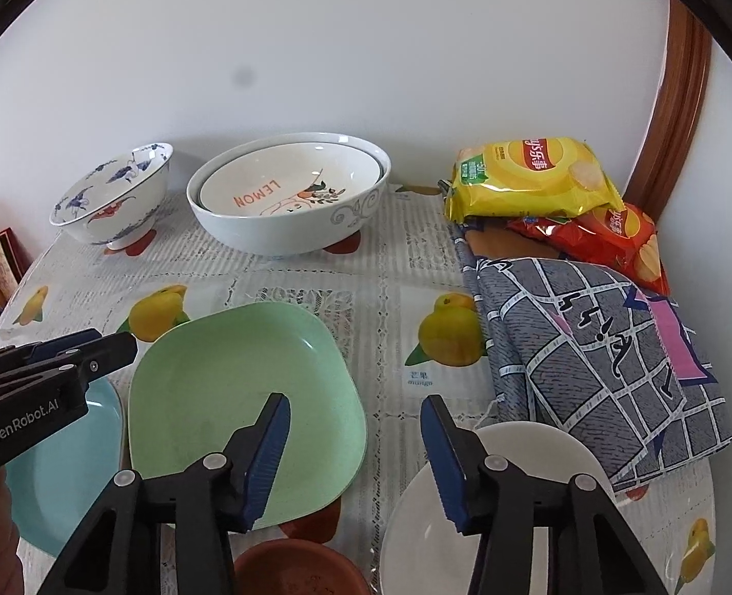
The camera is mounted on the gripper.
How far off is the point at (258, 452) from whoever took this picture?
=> The camera is 7.7 cm from the point at (258, 452).
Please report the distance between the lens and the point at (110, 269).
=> Roughly 27.6 cm from the viewpoint.
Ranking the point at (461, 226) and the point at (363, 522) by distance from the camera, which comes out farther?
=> It's the point at (461, 226).
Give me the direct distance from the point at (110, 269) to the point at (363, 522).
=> I'd say 36.0 cm.
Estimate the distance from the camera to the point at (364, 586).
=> Estimated at 10.0 cm.
